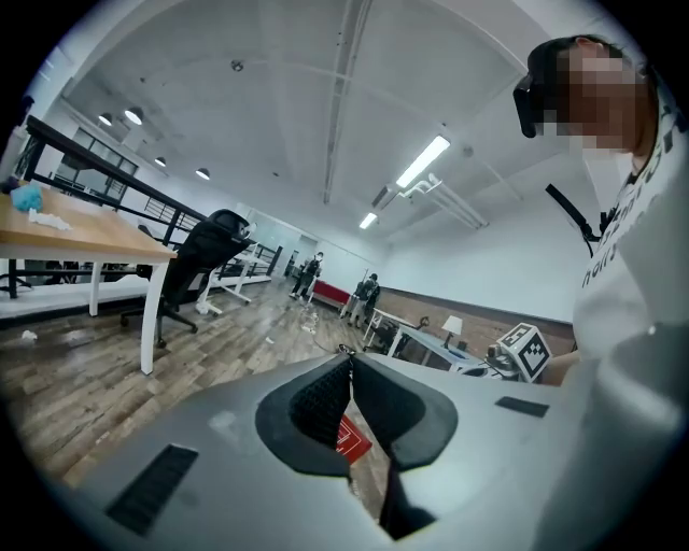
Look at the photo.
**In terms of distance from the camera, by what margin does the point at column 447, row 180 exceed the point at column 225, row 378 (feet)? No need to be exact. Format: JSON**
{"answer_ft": 5}

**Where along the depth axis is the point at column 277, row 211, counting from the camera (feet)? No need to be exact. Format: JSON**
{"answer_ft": 16}

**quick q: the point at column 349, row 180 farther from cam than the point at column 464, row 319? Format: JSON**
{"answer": true}

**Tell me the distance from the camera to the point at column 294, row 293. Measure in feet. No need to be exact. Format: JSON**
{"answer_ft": 15}

